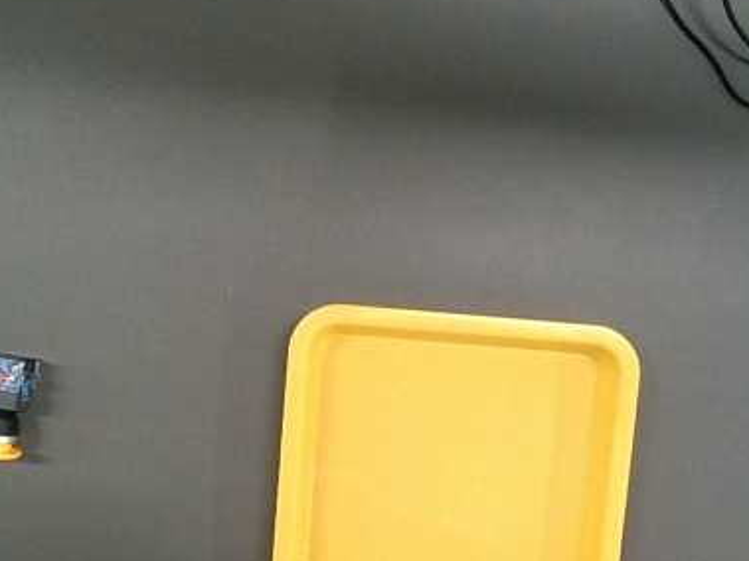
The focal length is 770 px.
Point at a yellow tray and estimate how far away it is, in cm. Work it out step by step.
Pixel: (459, 447)
Edges: (278, 515), (618, 542)
Apparent size = √((618 − 278)² + (542 − 515)²) = 341 px
Real size ≈ 26.5 cm
Distance = focal length × real size ÷ apparent size = 770 × 26.5 ÷ 341 = 59.8 cm
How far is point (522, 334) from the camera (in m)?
0.581
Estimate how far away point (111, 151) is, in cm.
58.7
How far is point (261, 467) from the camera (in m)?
0.606
